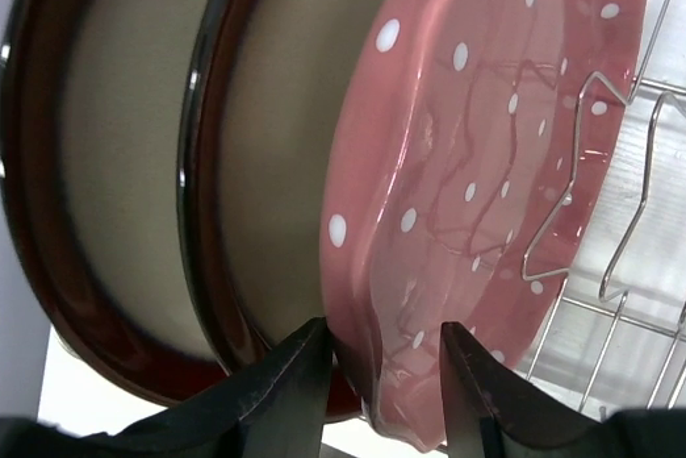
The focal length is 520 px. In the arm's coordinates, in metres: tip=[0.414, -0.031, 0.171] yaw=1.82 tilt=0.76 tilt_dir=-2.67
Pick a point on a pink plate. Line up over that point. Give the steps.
Pink plate: at (451, 165)
Spot straight below the gripper: (387, 331)
Gap right in the image ~ 0.017 m
Gap up in the image ~ 0.047 m
Image right, in the arm's axes = (cos(yaw), sin(yaw)) = (cos(1.82), sin(1.82)) = (-0.247, 0.969)
Image up, in the arm's axes = (-sin(yaw), cos(yaw)) = (-0.969, -0.247)
Move = gap right * image right + gap up * image up = 0.017 * (-0.247, 0.969) + 0.047 * (-0.969, -0.247) = (-0.050, 0.005) m
New position = tip + move = (0.414, -0.031) + (-0.050, 0.005) = (0.364, -0.026) m
Length of the move = sqrt((-0.050)**2 + 0.005**2) = 0.050 m
Lined up already (within 0.02 m)? 0.050 >= 0.02, so no
